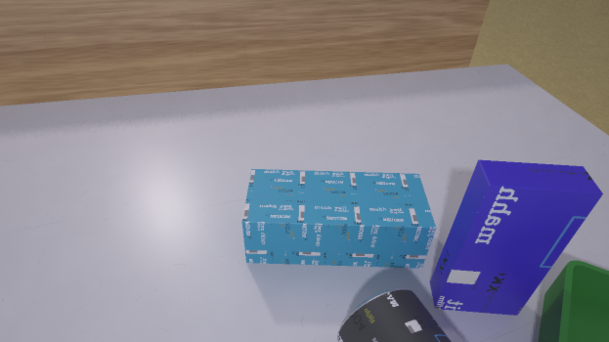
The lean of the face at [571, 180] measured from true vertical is 90 degrees.
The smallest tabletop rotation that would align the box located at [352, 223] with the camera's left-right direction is 1 degree.
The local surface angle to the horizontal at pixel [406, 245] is 90 degrees.
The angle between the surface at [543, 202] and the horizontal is 90 degrees.
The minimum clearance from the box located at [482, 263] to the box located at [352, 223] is 1.8cm.
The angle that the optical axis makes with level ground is 38 degrees.
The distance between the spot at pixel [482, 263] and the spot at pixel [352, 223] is 11.5cm.
